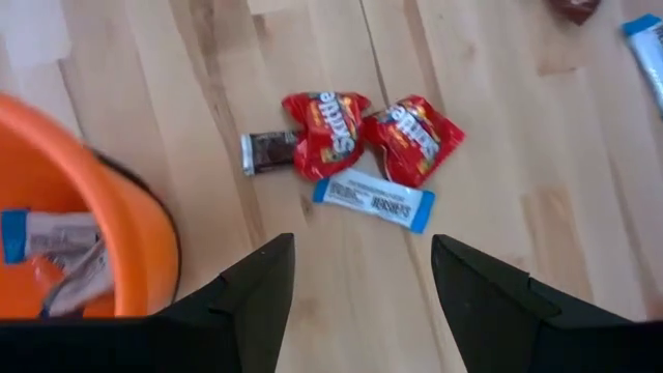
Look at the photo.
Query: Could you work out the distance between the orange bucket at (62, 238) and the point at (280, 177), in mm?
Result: 142
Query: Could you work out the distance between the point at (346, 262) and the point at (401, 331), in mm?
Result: 71
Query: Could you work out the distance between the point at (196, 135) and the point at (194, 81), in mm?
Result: 41
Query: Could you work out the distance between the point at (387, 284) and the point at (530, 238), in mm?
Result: 126
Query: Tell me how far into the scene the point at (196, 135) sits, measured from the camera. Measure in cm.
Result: 25.2
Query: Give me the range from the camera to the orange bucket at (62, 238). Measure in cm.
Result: 20.5
